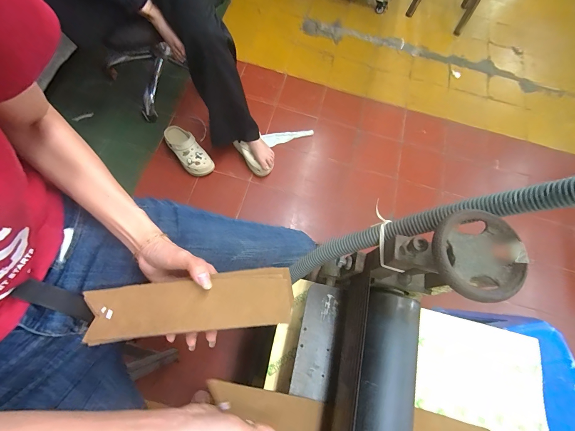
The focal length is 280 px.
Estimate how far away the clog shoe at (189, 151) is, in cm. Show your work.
Edge pixels: (169, 126), (207, 175)
Actual size across the line of sight ≈ 24.7 cm
Apparent size = √((207 − 169)² + (175 − 126)²) = 62 px
Depth = focal length × actual size ÷ apparent size = 280 × 24.7 ÷ 62 = 111.5 cm
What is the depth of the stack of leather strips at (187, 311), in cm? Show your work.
Edge pixels: (93, 315), (292, 294)
Actual size across the line of sight ≈ 23.8 cm
Apparent size = √((292 − 93)² + (315 − 294)²) = 200 px
Depth = focal length × actual size ÷ apparent size = 280 × 23.8 ÷ 200 = 33.3 cm
